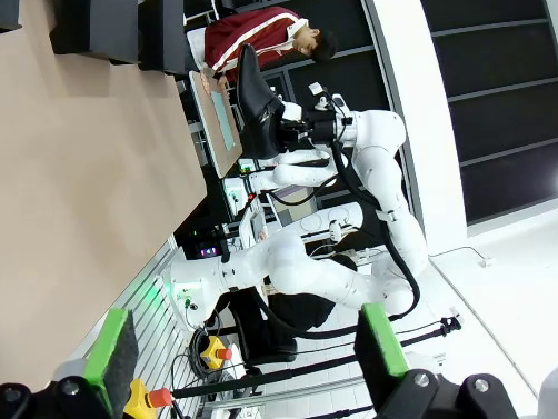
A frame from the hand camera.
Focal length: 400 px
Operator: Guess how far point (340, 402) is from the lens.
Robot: 2.46 metres
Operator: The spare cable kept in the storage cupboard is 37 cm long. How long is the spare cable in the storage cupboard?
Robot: 37 cm long
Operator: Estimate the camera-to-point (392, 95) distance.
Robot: 4.32 metres
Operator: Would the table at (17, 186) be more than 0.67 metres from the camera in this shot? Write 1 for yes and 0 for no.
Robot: 0
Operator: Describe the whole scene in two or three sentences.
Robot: The view is turned on its side and shows a lab-like room with white robot arms, cables and a light brown tabletop. A person in a dark red and white jacket is in the background near large dark windows. Black gripper fingers with green parts show at the edge of the photo.
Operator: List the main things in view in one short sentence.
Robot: There are white robot arms, a light brown tabletop, black cables, yellow boxes with red buttons, black and green gripper fingers, a person and dark windows.
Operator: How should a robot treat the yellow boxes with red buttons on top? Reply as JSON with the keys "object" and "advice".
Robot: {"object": "yellow box with a red button", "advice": "Keep clear of it and do not press the red button by accident, since it looks like an emergency stop."}
